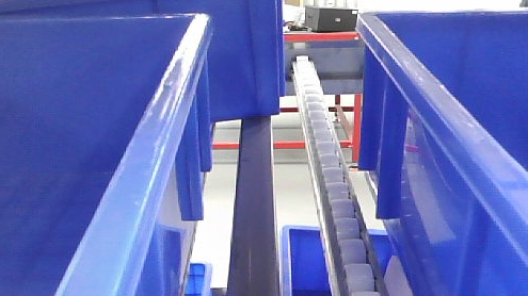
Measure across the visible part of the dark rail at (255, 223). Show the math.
True size ≈ 3.9 cm
Edges: (233, 223), (275, 223)
Size in pixels = 275 − 233 = 42 px
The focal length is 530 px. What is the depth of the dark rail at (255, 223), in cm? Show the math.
Distance from the camera = focal length × true size / size in pixels = 530 × 3.9 / 42 = 49.2 cm
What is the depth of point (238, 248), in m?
0.44
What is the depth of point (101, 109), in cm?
55.5
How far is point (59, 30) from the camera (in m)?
0.52
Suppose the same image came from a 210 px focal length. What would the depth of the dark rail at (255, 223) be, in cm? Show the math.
Distance from the camera = focal length × true size / size in pixels = 210 × 3.9 / 42 = 19.5 cm
